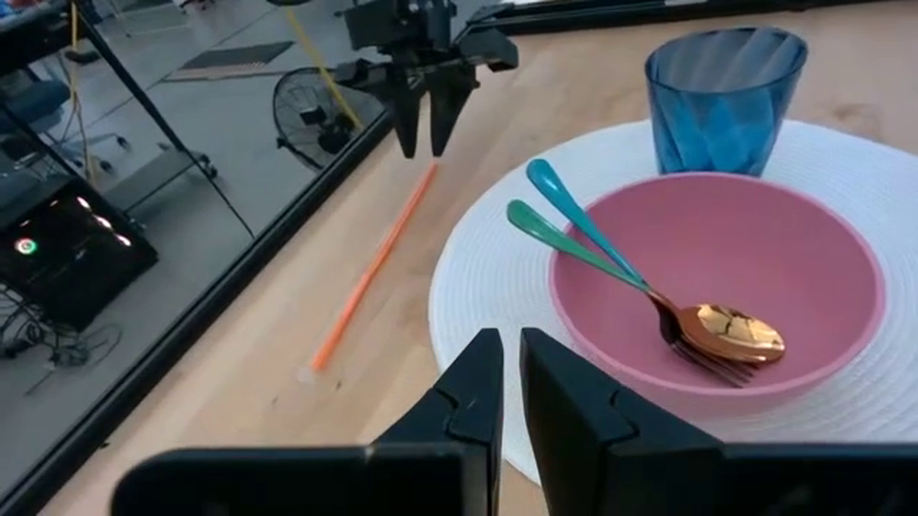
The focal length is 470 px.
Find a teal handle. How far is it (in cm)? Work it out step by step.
Location: (540, 172)
Opposite edges: (530, 162), (634, 279)
Size in the image = √((634 - 530)² + (279 - 162)²) = 157 px
Actual size ≈ 9.2 cm
Distance from the camera = focal length · actual size / size in the image = 470 · 9.2 / 157 = 27.5 cm
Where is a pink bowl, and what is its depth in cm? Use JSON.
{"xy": [732, 242], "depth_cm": 27.6}
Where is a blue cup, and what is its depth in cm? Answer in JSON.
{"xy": [722, 72], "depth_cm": 31.5}
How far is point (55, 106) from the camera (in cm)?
276.4
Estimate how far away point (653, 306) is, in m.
0.295
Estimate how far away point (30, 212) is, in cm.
199.2
